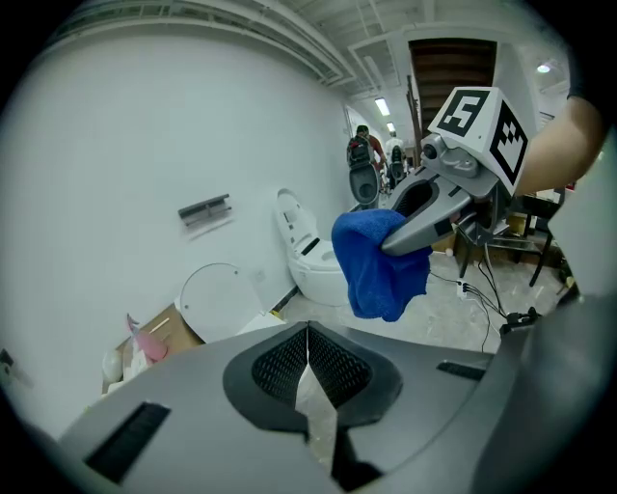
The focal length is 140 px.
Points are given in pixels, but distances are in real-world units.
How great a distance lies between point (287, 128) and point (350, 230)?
1546 millimetres

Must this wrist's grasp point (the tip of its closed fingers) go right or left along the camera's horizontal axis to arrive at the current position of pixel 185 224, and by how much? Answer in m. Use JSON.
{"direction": "left", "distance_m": 0.711}

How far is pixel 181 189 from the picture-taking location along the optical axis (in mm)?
648

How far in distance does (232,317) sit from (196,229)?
1.828 ft

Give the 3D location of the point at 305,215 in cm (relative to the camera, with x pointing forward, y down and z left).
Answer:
(136.7, -30.0, 2.2)

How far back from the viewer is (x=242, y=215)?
979mm

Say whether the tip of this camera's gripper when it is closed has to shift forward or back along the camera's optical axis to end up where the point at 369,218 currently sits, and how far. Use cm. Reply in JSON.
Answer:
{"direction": "forward", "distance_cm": 4.3}

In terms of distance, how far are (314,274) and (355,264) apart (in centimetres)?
99.6

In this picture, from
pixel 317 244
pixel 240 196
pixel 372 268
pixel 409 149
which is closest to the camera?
pixel 372 268

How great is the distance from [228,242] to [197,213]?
274 mm

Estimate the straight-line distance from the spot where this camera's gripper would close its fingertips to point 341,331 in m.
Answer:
0.028

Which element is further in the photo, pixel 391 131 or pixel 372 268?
pixel 391 131

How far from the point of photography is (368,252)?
159mm

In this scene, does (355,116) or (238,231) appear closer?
(238,231)

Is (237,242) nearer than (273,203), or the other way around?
(237,242)

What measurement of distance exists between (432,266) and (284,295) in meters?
1.638

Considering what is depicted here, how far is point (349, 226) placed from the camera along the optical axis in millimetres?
159

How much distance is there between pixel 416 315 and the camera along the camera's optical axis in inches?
37.76

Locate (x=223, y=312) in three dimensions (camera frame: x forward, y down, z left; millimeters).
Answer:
(651, 333, 430)

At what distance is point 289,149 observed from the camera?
123.8 cm

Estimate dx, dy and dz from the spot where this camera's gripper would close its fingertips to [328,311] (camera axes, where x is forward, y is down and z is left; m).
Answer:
(1.125, 0.520, -0.179)

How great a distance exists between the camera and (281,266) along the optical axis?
132.2 cm

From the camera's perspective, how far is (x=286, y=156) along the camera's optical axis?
4.030ft

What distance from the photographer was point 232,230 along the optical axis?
93.6 cm

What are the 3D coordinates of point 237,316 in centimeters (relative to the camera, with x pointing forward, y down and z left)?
(70.7, 38.1, 37.9)

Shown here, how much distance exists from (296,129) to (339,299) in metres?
1.727

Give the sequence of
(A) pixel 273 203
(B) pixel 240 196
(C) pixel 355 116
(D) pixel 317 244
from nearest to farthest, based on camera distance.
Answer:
(B) pixel 240 196 < (A) pixel 273 203 < (D) pixel 317 244 < (C) pixel 355 116
